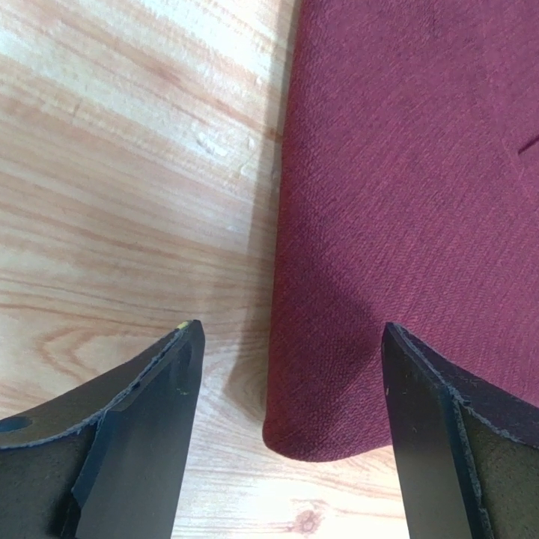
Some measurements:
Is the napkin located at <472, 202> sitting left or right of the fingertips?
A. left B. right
B
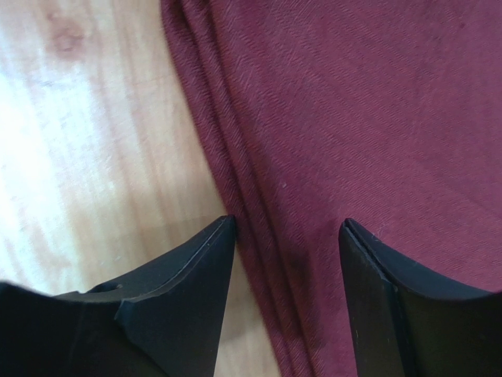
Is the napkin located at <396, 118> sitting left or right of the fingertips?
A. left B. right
B
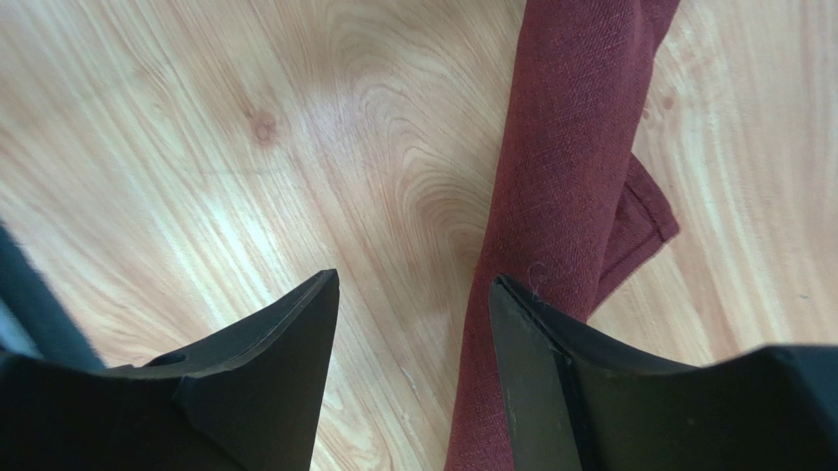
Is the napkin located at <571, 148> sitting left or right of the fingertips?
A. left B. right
B
